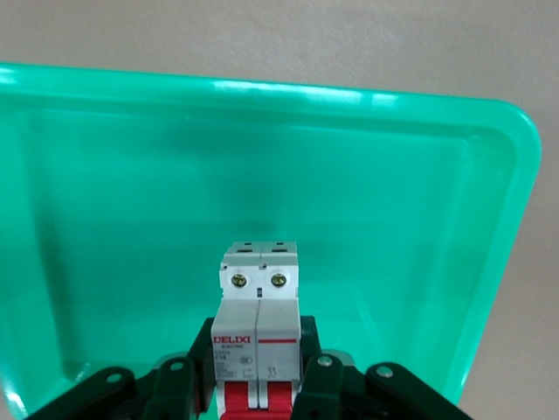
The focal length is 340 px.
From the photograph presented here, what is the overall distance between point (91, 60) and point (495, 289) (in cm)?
28.1

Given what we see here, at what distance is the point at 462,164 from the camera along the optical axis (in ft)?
0.707

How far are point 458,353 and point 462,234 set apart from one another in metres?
0.085

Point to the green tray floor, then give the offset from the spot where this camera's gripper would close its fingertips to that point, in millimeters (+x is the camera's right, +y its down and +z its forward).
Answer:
(131, 220), offset (-89, -54, 60)

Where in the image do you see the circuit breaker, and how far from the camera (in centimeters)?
(258, 324), 13.8 centimeters

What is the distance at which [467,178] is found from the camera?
21.7 centimetres

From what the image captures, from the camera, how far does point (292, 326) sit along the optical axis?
137 millimetres

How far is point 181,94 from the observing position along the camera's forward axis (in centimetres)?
17.3

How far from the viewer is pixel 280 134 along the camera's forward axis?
0.680ft

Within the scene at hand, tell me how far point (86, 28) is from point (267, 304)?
7.00 inches

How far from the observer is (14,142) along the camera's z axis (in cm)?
20.1

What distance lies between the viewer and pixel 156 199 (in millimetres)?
219

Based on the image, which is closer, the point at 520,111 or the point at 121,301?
the point at 520,111

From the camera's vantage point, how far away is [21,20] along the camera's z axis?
18.3 centimetres

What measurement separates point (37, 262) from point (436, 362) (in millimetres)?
297

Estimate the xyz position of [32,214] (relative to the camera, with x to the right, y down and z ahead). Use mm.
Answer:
(-163, 2, 219)

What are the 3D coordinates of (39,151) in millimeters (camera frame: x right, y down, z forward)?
(-149, -37, 206)

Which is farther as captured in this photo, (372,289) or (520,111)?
(372,289)

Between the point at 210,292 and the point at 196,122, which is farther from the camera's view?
the point at 210,292
